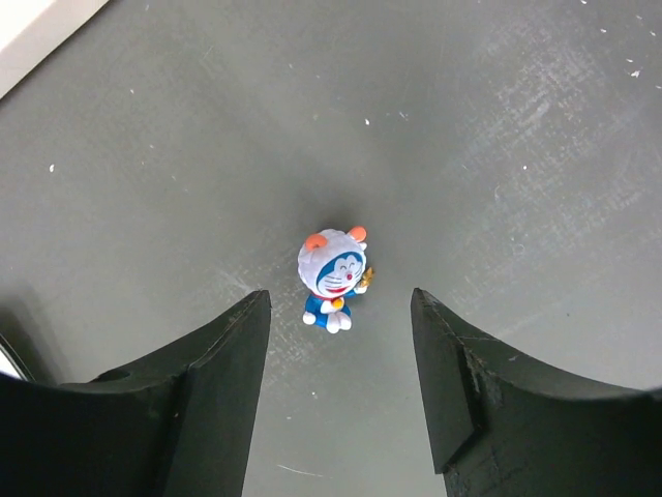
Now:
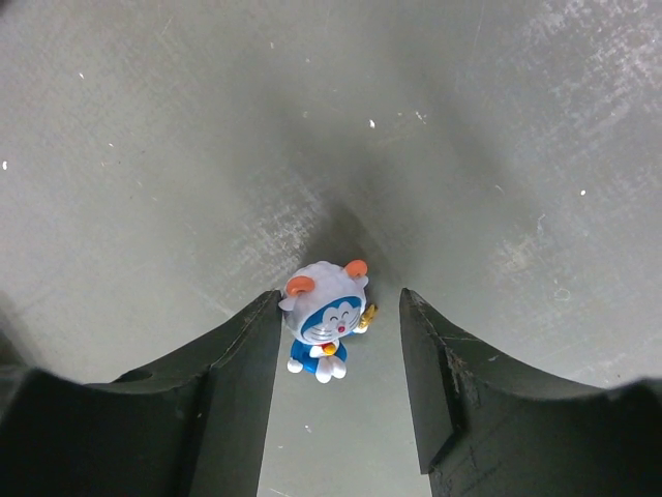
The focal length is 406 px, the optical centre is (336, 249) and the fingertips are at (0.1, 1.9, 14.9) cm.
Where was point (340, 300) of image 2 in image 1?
[348, 253]
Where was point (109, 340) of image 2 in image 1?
[130, 325]
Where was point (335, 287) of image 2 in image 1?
[343, 244]
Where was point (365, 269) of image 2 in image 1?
[364, 235]
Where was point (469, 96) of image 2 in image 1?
[438, 100]
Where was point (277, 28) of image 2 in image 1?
[295, 53]
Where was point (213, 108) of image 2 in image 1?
[241, 114]
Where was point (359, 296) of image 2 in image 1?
[361, 254]
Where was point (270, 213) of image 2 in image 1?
[285, 197]
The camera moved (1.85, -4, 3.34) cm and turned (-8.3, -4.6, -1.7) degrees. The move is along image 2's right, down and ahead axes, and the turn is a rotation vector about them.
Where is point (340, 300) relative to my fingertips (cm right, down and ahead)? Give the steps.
Same point in image 1: (348, 253)
Lens distortion: small
Without the rotation = (348, 253) rotated by (8.3, 4.6, 1.7) degrees = (382, 195)
Parallax in y = 195 - 300 = -105 px
Pixels from centre = 195 - 249 = -54 px
Depth = (focal length × move down - pixels from centre × move ahead) / parallax = (406 × (-4) - (-54) × 3.34) / (-105) = (-1624 - (-180.36)) / (-105) = -1443.64 / (-105) = 13.7 cm
Right of the camera = (x - centre x) × depth / focal length = (340 - 336) × 13.7 / 406 = 0.1 cm
Down from the camera = (y - centre y) × depth / focal length = (300 - 249) × 13.7 / 406 = 1.7 cm
From the fingertips = (right, down, depth) - fingertips = (0.1, 1.7, 13.7) - (0.1, 1.9, 14.9) = (0.0, -0.2, -1.2) cm
Between the fingers? maybe
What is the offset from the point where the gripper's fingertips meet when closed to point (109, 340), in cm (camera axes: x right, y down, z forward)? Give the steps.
Same point in image 1: (130, 325)
Lens distortion: small
Without the rotation = (130, 325) rotated by (8.3, 4.6, 1.7) degrees = (171, 258)
Parallax in y = 258 - 340 = -82 px
Pixels from centre = 258 - 249 = 9 px
Depth = (focal length × move down - pixels from centre × move ahead) / parallax = (406 × (-4) - 9 × 3.34) / (-82) = (-1624 - 30.06) / (-82) = -1654.06 / (-82) = 20.2 cm
Right of the camera ≈ -11.5 cm
Down from the camera ≈ 4.6 cm
From the fingertips = (right, down, depth) - fingertips = (-11.5, 4.6, 20.2) - (0.1, 1.9, 14.9) = (-11.6, 2.7, 5.3) cm
Between the fingers? no
